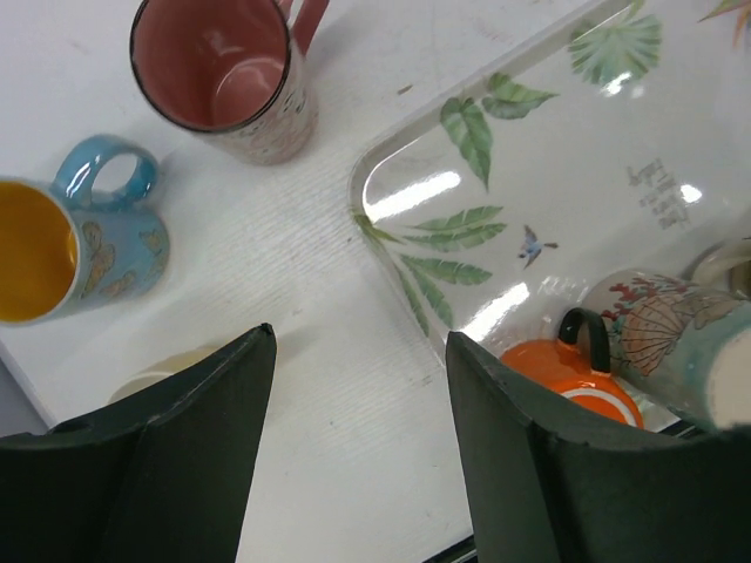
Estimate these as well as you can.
Operator: If a robot that mixes up left and right were told to grab the one on the right in this view, which of the pink mug at pixel (217, 65) or the handle at pixel (92, 153) would it grab?
(a) the pink mug (b) the handle
Robot: b
Operator: If the gripper moved sideways into the blue mug at pixel (82, 249), which side of the gripper, right or left, would trail behind the contact, as the camera sees it?
(a) right (b) left
Robot: a
Operator: In an unmirrored copy of the camera image, which side of the handle at pixel (92, 153) would the pink mug at pixel (217, 65) appear on: left or right?
(a) left (b) right
Robot: b
Operator: Of the two upright gridlines in a rule-of-thirds overlay, which one, left or right, is more distant from the blue mug at pixel (82, 249)?
(a) right (b) left
Robot: a
Operator: To keep the part of the tray at pixel (588, 157) in view, which half of the photo should you cover, the right or left?
(a) left (b) right
Robot: a
